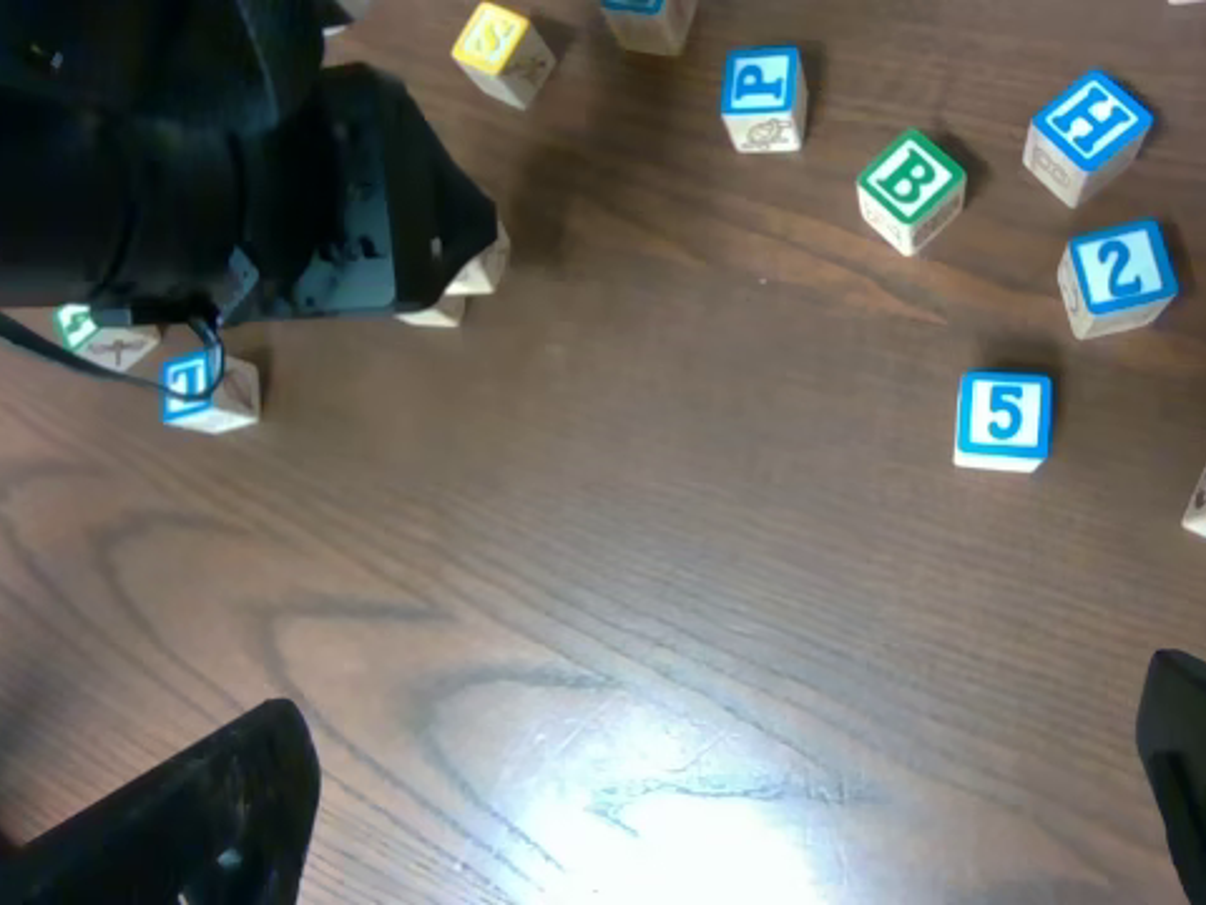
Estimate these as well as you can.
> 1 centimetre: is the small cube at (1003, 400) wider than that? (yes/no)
yes
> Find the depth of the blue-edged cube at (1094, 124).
28.9 centimetres
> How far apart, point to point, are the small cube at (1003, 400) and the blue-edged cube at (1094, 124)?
10.6 centimetres
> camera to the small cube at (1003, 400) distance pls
28.1 centimetres
